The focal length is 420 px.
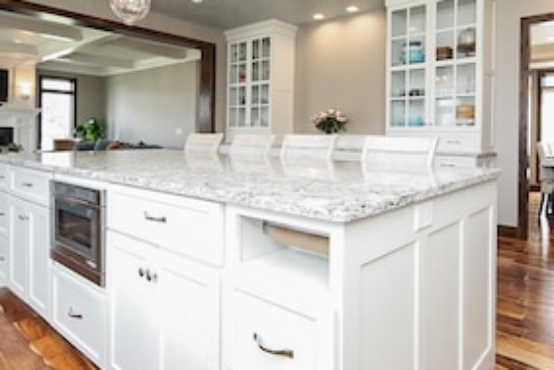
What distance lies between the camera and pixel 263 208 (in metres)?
1.07

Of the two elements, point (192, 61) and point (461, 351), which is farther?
point (192, 61)

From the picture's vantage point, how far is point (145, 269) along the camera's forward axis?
4.99ft

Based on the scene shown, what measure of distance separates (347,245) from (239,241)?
0.37m

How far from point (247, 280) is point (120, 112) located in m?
10.6

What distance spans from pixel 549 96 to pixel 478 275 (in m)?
7.68

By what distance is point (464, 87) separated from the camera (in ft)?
12.8

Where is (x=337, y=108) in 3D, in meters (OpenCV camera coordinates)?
(0.85, -1.05, 5.38)

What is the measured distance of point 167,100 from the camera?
9302 mm

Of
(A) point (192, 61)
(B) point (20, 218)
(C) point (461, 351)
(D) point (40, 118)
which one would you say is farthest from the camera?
(D) point (40, 118)

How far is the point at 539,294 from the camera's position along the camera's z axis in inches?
104

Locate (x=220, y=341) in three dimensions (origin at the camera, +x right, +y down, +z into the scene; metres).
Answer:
(-0.14, 0.42, 1.24)

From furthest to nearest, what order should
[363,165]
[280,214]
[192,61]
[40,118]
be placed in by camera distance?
[40,118], [192,61], [363,165], [280,214]

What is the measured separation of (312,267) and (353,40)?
4561 mm

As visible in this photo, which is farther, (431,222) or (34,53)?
(34,53)

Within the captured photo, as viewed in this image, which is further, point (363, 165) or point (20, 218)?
point (20, 218)

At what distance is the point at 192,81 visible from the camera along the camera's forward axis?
8.62m

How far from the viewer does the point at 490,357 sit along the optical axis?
1.80 metres

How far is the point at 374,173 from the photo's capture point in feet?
5.41

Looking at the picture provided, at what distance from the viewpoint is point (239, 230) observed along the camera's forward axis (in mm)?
1176

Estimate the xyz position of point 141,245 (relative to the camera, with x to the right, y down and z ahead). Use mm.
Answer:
(-459, 197, 1553)

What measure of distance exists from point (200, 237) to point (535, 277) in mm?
2742

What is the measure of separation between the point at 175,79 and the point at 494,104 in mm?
6946
